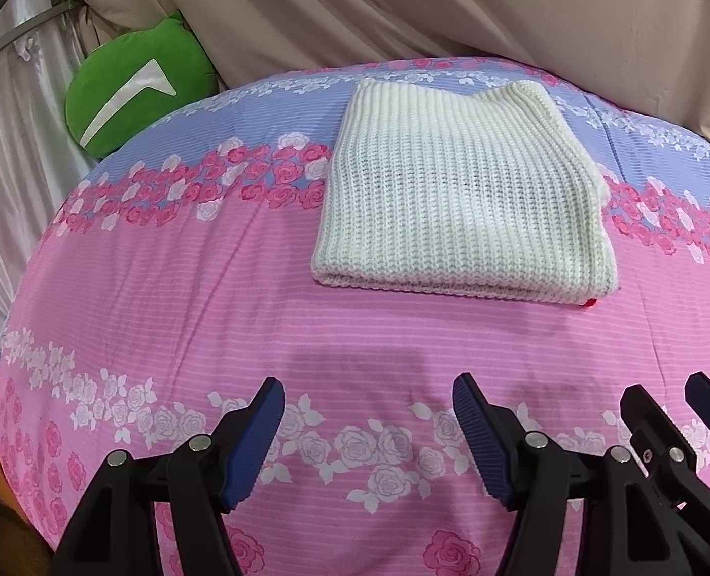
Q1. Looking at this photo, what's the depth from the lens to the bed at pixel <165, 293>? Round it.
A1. That's 10 inches.

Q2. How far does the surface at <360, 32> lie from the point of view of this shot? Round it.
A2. 16 inches, roughly.

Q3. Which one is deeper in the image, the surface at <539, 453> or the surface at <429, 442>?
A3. The surface at <429, 442> is deeper.

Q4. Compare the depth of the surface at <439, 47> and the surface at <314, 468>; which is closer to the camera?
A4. The surface at <314, 468> is closer.

